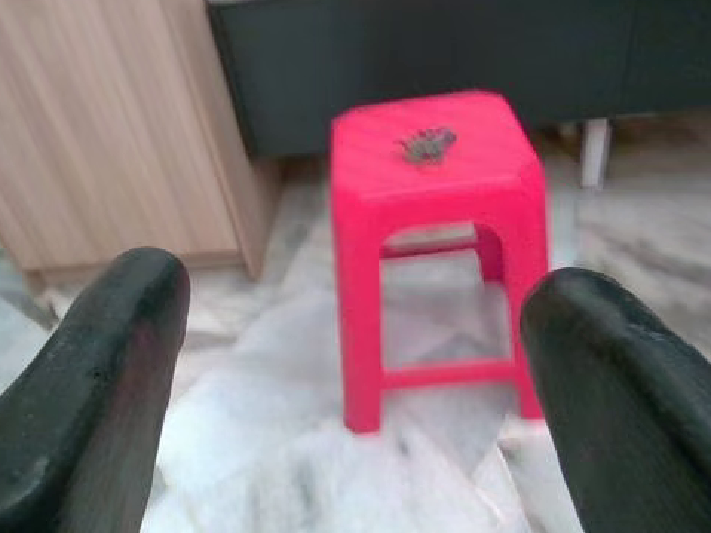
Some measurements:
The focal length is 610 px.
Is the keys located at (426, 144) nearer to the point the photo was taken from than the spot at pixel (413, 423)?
yes
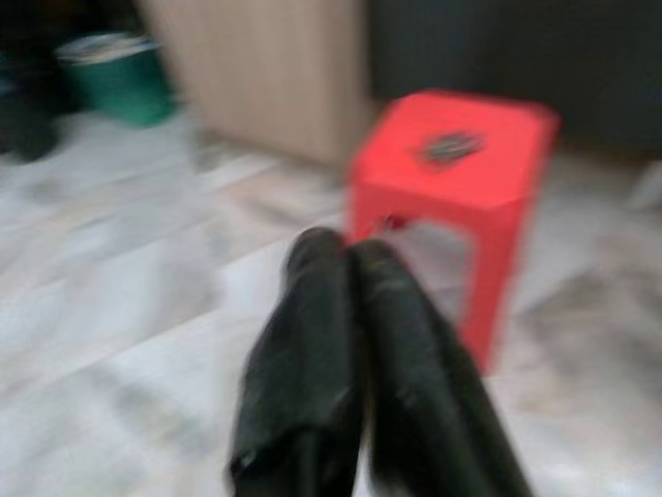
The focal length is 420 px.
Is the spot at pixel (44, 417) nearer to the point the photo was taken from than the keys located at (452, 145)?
no
